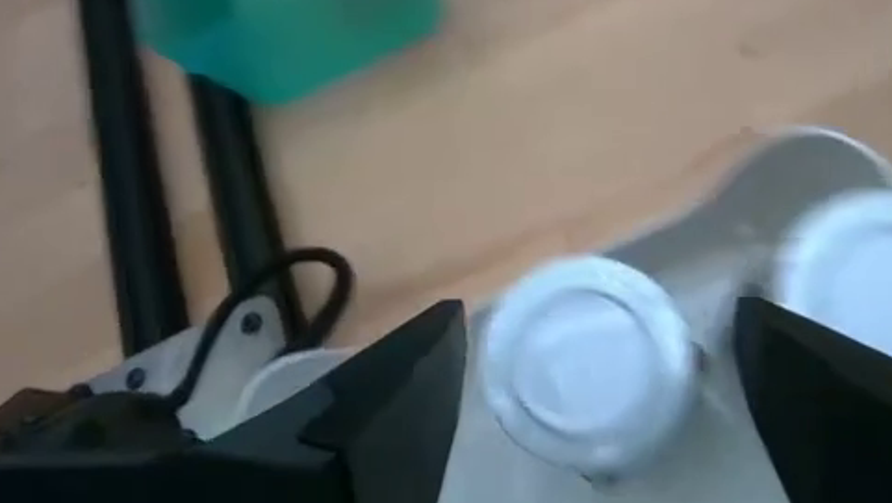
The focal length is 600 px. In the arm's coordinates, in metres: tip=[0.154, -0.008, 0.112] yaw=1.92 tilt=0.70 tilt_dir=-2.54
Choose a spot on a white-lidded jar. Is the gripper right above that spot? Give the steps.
White-lidded jar: at (588, 364)
Going straight down, the gripper lands at: (605, 339)
Gap right in the image ≈ -0.004 m
Gap up in the image ≈ -0.005 m
Image right, in the arm's axes = (cos(yaw), sin(yaw)) = (cos(1.92), sin(1.92)) = (-0.342, 0.940)
Image up, in the arm's axes = (-sin(yaw), cos(yaw)) = (-0.940, -0.342)
Move = gap right · image right + gap up · image up = -0.004 · (-0.342, 0.940) + (-0.005) · (-0.940, -0.342) = (0.006, -0.002) m
New position = tip + move = (0.154, -0.008) + (0.006, -0.002) = (0.160, -0.010) m
Distance to move = √(0.006² + (-0.002)²) = 0.006 m
Lined up (within 0.02 m)? 0.006 < 0.02, so yes
